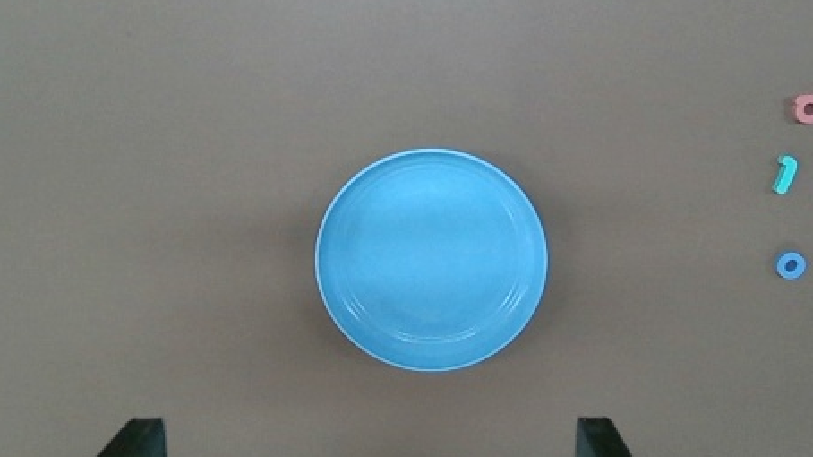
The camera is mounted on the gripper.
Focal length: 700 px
Am I, at my fingertips, closer than 200 mm to the round mid-blue shallow plate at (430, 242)? True or false?
Answer:
false
